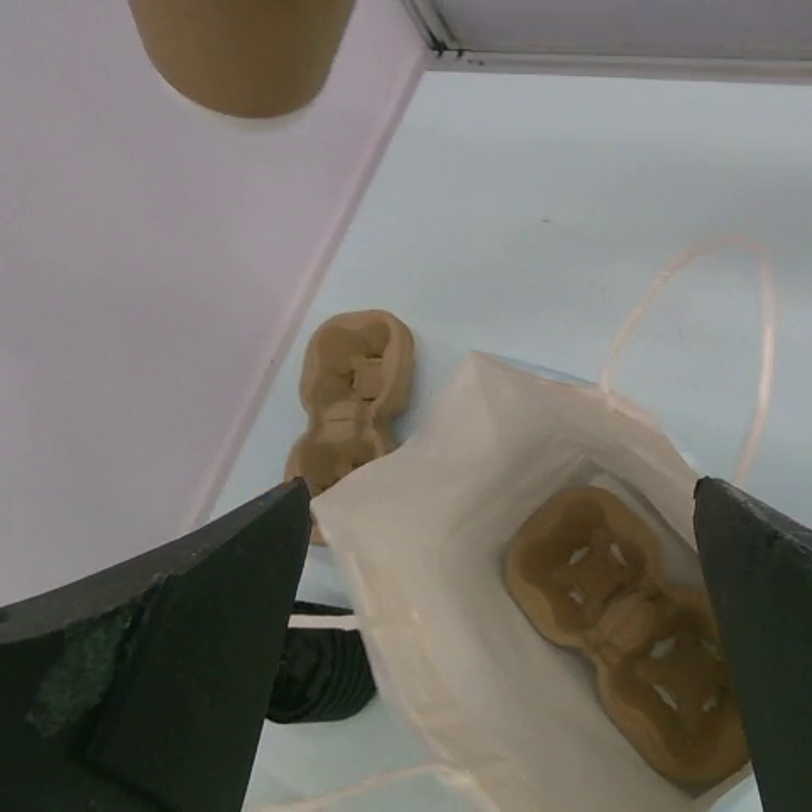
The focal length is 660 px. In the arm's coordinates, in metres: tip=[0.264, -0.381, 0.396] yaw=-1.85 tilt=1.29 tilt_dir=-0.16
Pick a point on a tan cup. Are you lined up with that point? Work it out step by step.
Tan cup: at (242, 58)
Where the gripper would land, going straight down: (703, 616)
Gap right in the image ≈ -0.073 m
Gap up in the image ≈ 0.136 m
Image right, in the arm's axes = (cos(yaw), sin(yaw)) = (cos(-1.85), sin(-1.85)) = (-0.276, -0.961)
Image up, in the arm's axes = (-sin(yaw), cos(yaw)) = (0.961, -0.276)
Move = gap right * image right + gap up * image up = -0.073 * (-0.276, -0.961) + 0.136 * (0.961, -0.276) = (0.151, 0.033) m
New position = tip + move = (0.264, -0.381) + (0.151, 0.033) = (0.415, -0.348) m
Length of the move = sqrt(0.151^2 + 0.033^2) = 0.155 m
Lined up (within 0.02 m)? 0.155 >= 0.02, so no
